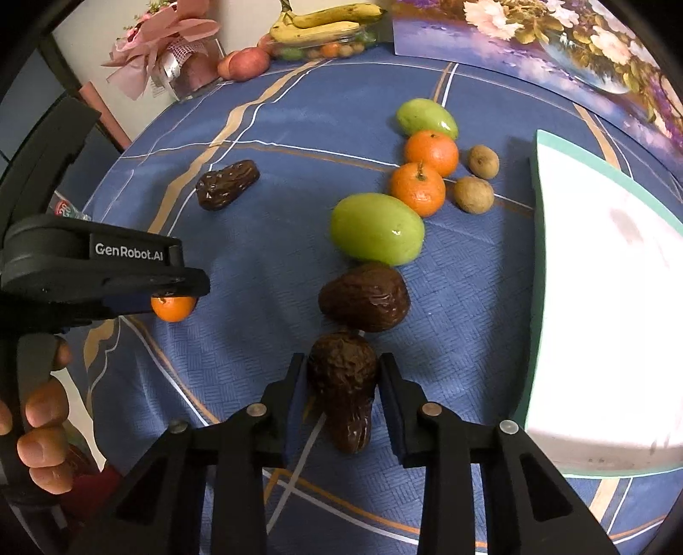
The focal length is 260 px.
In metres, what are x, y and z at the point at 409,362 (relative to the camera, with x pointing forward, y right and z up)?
(0.126, 0.035, -0.035)

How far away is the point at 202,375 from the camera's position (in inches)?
5.63

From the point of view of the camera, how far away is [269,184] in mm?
195

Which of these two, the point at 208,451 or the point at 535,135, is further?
the point at 535,135

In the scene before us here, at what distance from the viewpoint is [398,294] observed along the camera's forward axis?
0.12 meters

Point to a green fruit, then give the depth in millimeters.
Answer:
[378, 228], 123 millimeters

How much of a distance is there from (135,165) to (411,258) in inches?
18.63

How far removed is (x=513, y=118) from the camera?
0.578 feet

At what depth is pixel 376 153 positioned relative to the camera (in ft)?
0.61

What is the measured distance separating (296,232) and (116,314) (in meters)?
0.14

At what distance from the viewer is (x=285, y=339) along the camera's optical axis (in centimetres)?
14.3

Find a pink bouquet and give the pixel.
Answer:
[170,46]

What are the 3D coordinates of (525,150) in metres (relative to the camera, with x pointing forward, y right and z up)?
(0.161, 0.162, 0.125)

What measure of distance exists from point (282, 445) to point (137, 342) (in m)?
0.18

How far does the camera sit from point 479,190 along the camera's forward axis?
134mm

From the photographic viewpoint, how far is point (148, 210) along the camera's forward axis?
230 mm

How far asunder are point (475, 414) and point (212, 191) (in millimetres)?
227

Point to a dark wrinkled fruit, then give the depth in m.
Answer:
(343,384), 0.103 m

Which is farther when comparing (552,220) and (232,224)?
(232,224)

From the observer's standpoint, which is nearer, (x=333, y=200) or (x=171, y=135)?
(x=333, y=200)
